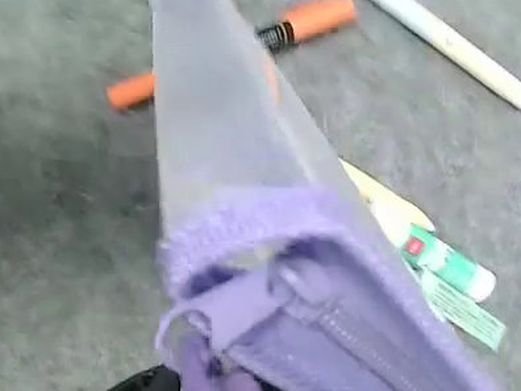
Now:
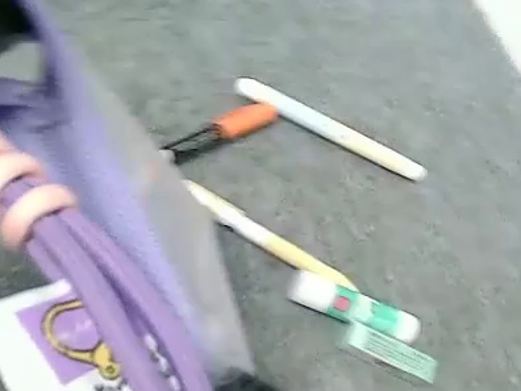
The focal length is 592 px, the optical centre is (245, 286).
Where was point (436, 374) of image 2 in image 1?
[501, 340]
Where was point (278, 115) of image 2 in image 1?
[374, 5]
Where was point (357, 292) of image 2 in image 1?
[432, 235]
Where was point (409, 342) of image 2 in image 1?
[479, 301]
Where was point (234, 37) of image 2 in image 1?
out of view
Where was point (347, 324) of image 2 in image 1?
[417, 271]
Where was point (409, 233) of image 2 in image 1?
[504, 174]
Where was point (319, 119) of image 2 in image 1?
[426, 19]
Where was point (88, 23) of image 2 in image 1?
out of view
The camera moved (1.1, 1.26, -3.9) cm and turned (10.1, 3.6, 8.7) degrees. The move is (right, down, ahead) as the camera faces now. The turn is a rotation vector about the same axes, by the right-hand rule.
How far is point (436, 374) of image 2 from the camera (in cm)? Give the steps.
Match in image 1: (501, 340)
Lens distortion: small
Corrected for the turn = (501, 340) rotated by (-10.1, -3.6, -8.7) degrees = (477, 408)
Disparity in x = 477 − 436 = 41 px
Pixels from centre = 477 − 245 = 232 px
Depth = (focal length × move right − pixels from centre × move ahead) / disparity = (592 × 1.1 − 232 × (-3.9)) / 41 = (651.2 − (-904.8)) / 41 = 1556 / 41 = 38.0 cm
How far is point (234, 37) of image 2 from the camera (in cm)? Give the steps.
Match in image 1: out of view, so can't triangulate
Depth by eye ≈ 40.0 cm
